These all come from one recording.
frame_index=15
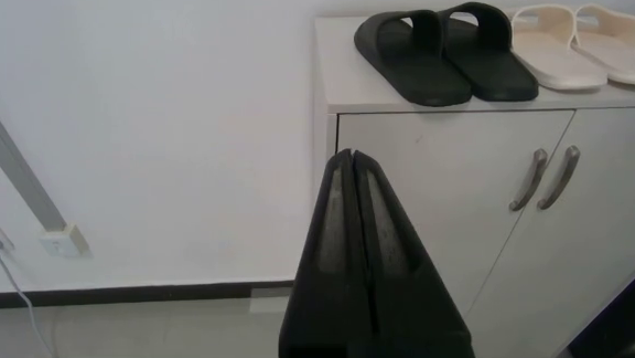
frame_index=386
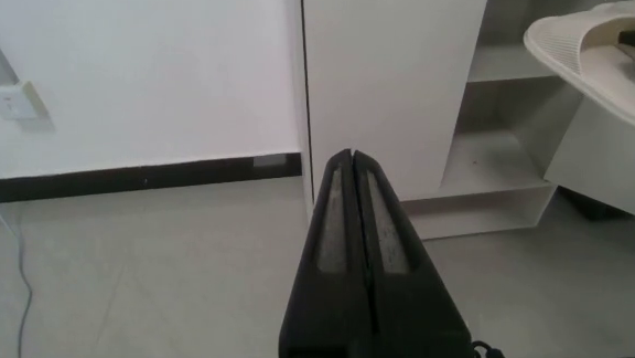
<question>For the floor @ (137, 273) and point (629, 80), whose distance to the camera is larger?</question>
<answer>The floor @ (137, 273).</answer>
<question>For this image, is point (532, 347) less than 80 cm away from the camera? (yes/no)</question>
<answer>Yes.</answer>
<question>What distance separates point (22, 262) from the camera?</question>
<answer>75.5 cm.</answer>
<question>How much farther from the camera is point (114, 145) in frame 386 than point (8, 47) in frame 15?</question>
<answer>26.5 cm.</answer>
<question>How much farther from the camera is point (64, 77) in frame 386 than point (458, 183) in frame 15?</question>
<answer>30.7 cm.</answer>
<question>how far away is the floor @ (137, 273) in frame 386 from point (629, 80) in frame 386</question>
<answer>82.5 cm.</answer>
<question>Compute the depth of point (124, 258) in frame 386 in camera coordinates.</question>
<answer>75.6 cm.</answer>
